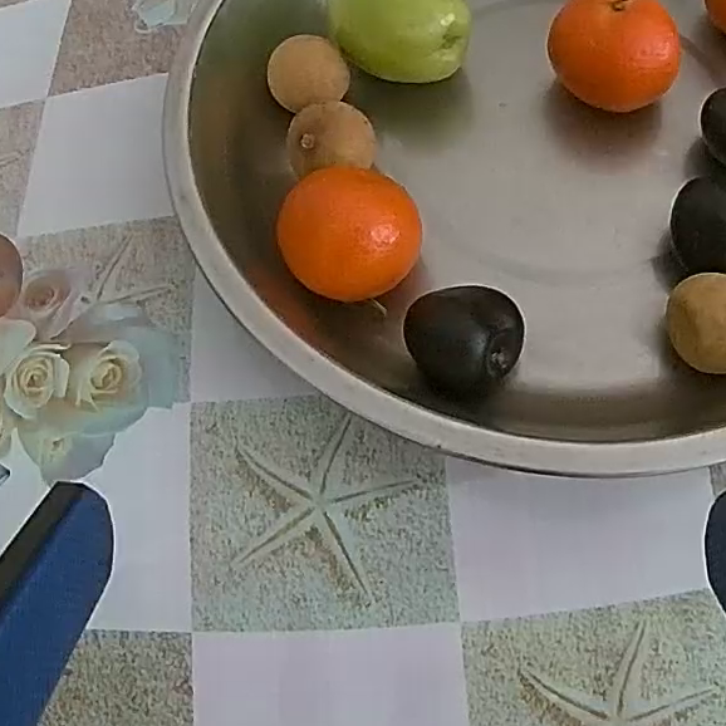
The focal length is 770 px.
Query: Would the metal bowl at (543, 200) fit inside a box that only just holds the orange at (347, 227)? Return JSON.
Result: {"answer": "no"}
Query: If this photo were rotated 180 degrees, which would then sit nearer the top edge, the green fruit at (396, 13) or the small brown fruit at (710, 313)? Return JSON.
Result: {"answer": "the small brown fruit"}
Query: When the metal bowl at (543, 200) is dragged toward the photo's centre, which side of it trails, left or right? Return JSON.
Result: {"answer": "right"}
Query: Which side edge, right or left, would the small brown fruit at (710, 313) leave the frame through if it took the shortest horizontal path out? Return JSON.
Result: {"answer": "right"}
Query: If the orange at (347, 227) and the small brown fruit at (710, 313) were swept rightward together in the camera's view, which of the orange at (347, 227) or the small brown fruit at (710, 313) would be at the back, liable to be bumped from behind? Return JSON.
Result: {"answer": "the orange"}
